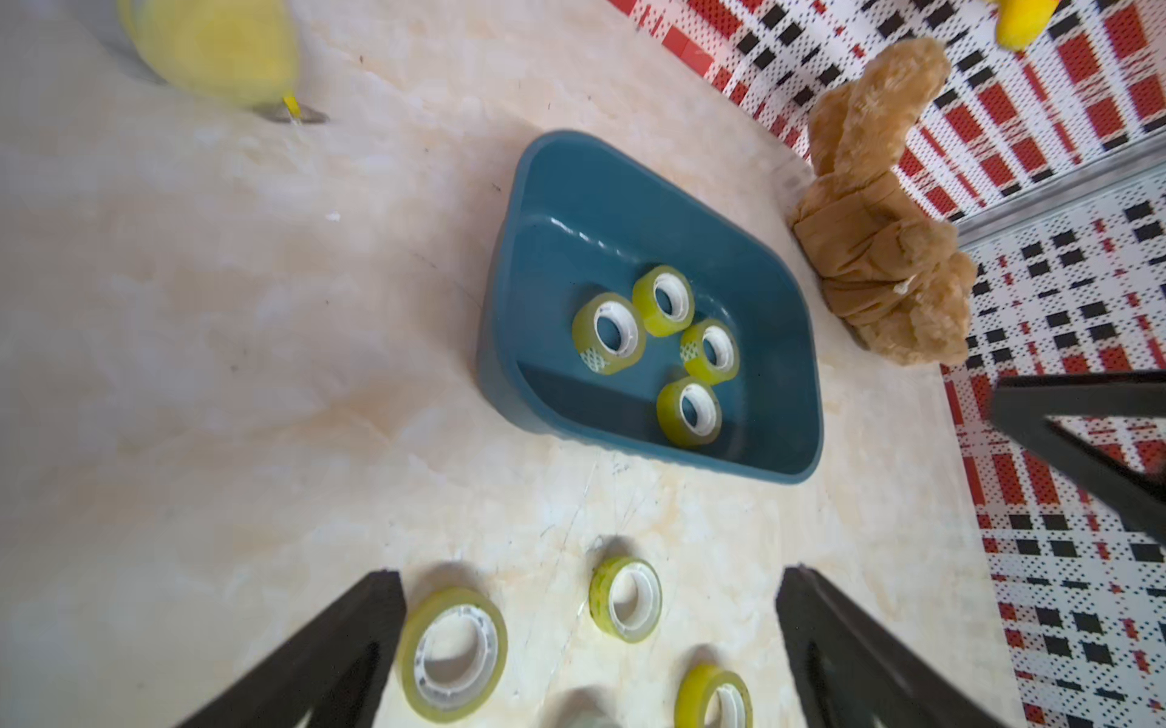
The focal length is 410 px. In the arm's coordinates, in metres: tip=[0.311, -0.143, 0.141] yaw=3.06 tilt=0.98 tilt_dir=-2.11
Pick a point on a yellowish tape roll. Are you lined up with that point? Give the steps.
Yellowish tape roll: pixel (710, 680)
Spot straight below the gripper: (441, 559)
Error right in the image ≈ 0.159 m
Error up in the image ≈ -0.066 m
Image right, in the arm's axes = (cos(yaw), sin(yaw)) = (cos(3.06), sin(3.06)) = (-0.997, 0.082)
Image up, in the arm's axes = (-sin(yaw), cos(yaw)) = (-0.082, -0.997)
Move = error right × image right + error up × image up = 0.159 × (-0.997, 0.082) + (-0.066) × (-0.082, -0.997) = (-0.153, 0.079) m
Target = tip + move = (0.311, -0.143) + (-0.153, 0.079) = (0.158, -0.064) m
Distance to move = √((-0.153)² + 0.079²) = 0.172 m
Lined up (within 0.02 m)? 0.172 ≥ 0.02, so no
